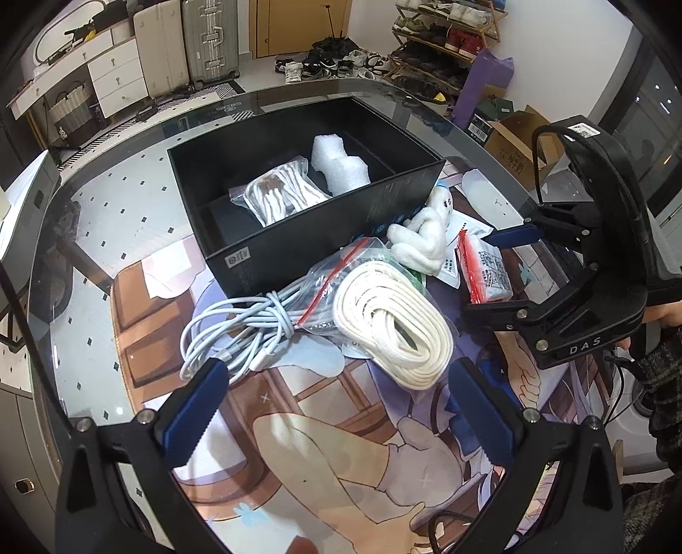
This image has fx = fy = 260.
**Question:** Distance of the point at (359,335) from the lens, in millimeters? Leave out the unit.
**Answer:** 149

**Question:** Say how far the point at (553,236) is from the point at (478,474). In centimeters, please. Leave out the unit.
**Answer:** 19.5

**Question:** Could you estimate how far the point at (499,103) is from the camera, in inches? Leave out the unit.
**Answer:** 36.9

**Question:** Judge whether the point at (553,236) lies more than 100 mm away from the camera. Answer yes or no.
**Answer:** Yes.

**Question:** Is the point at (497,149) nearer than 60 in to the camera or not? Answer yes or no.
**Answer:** Yes.

